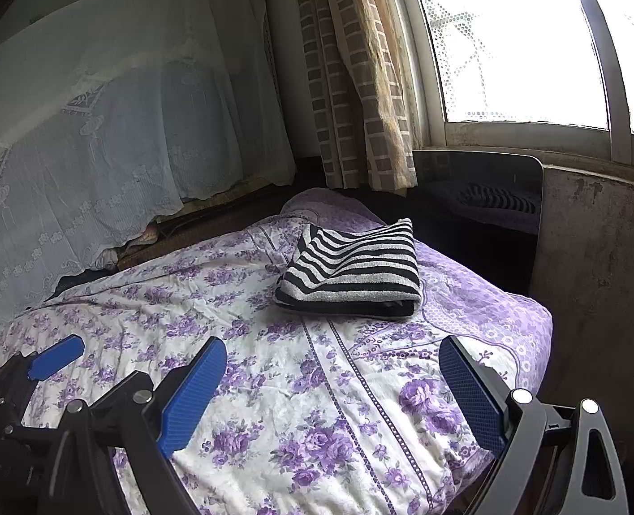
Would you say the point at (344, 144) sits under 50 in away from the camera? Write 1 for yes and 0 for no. 1
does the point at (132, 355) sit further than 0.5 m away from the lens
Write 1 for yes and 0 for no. 0
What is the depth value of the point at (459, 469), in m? Approximately 0.147 m
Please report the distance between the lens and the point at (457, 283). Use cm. Approximately 35.0 cm
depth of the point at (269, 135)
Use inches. Approximately 36.6 in
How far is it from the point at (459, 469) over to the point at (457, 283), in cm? Approximately 25.8 cm
